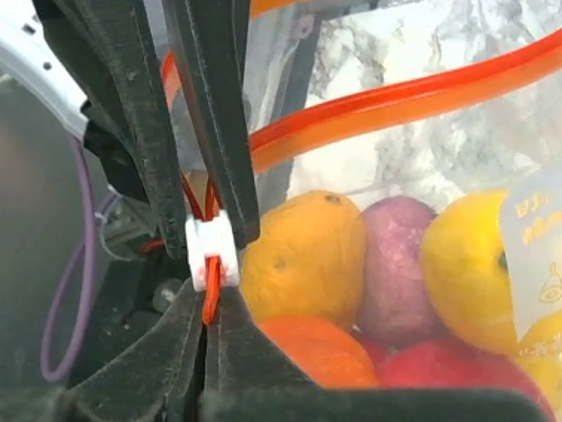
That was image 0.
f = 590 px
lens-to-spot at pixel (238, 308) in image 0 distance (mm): 116
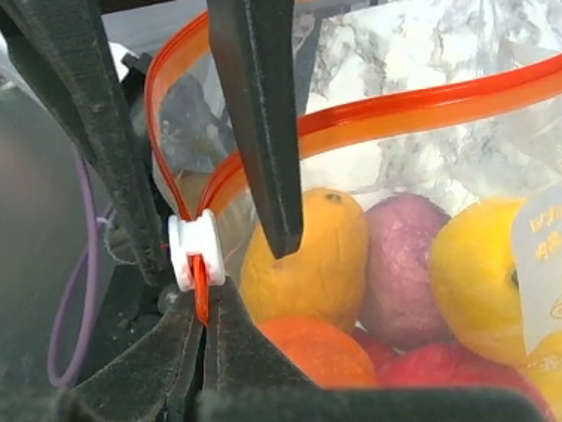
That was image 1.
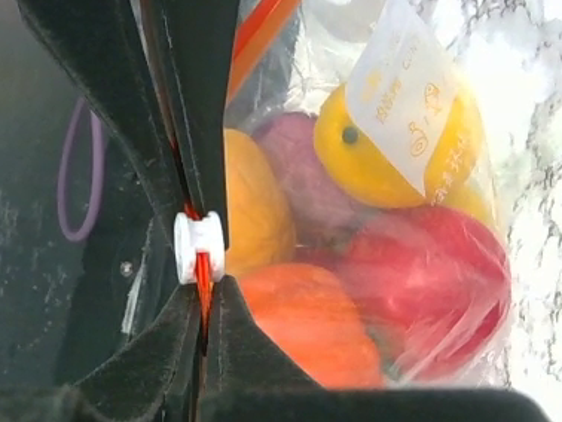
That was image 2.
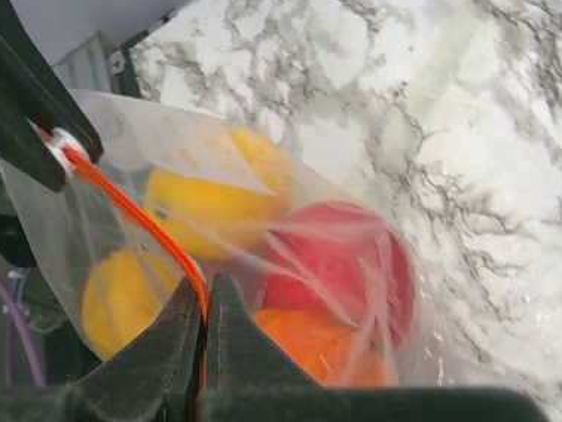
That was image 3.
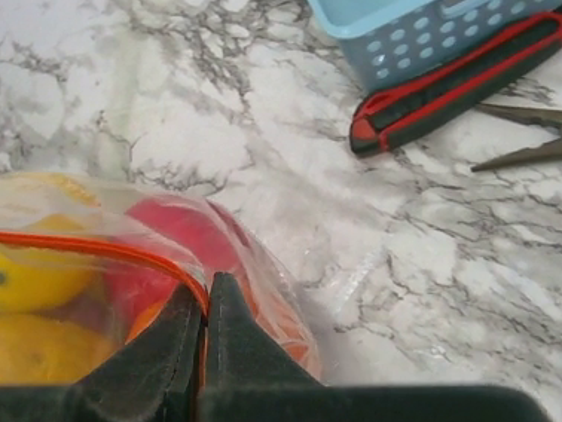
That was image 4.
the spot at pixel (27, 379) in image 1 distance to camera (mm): 476
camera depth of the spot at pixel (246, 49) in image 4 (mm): 458
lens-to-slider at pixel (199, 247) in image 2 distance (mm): 131
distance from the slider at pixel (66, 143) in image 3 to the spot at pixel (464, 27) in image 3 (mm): 366
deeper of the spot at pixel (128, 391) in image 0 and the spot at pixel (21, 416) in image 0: spot at pixel (128, 391) in image 0
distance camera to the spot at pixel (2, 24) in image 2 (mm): 595
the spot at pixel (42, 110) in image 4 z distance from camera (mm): 515
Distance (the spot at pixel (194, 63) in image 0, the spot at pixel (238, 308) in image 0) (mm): 48
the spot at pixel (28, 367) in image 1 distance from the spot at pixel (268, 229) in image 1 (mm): 437
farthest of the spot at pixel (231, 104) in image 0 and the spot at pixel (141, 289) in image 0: spot at pixel (141, 289) in image 0
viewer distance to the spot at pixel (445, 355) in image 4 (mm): 329
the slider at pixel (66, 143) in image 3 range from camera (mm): 178
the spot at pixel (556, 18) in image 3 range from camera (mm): 424
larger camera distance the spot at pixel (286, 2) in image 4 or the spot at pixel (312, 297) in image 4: spot at pixel (286, 2) in image 4
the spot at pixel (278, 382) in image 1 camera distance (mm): 80
